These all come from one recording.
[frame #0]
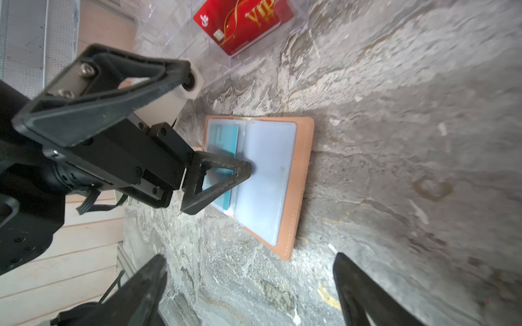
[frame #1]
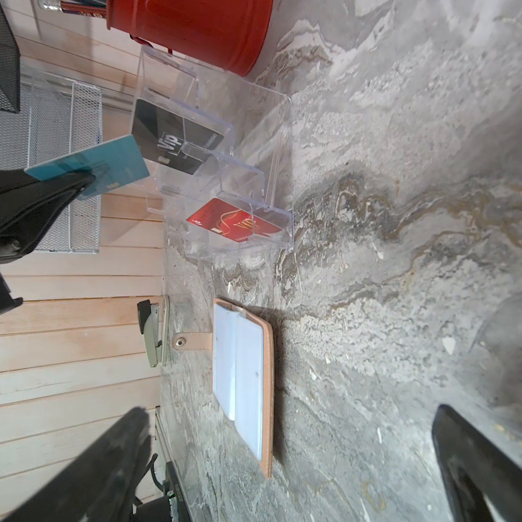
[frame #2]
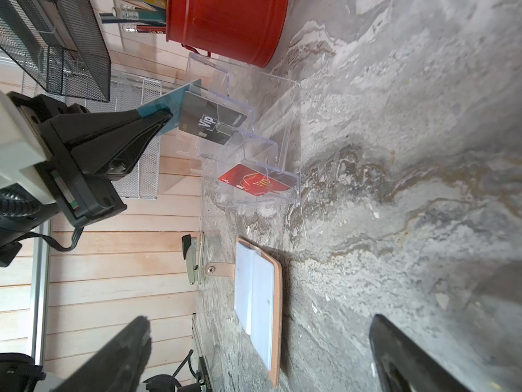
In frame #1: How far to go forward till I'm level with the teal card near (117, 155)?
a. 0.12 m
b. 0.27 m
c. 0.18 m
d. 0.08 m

a

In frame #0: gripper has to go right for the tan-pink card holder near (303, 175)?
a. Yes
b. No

a

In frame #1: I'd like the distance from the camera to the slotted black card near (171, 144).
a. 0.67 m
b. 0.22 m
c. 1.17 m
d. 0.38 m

b

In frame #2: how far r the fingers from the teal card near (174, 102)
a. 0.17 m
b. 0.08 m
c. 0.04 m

a

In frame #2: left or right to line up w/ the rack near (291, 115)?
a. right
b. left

a

